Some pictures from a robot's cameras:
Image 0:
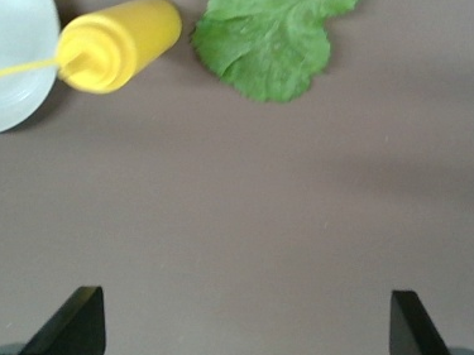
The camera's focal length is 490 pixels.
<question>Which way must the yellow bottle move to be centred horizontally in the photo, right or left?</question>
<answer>right</answer>
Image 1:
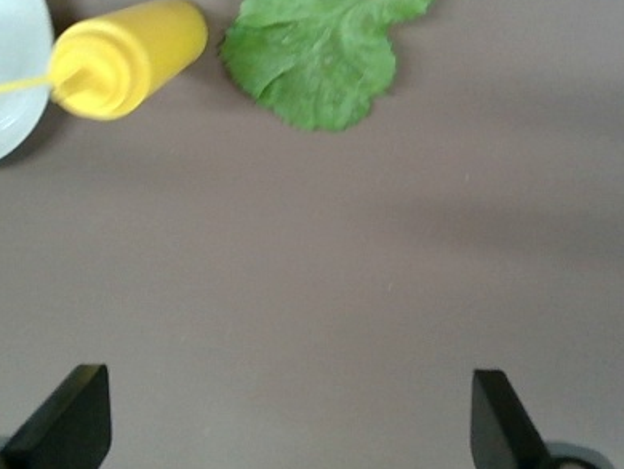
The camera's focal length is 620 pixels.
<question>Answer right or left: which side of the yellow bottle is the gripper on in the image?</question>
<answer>right</answer>
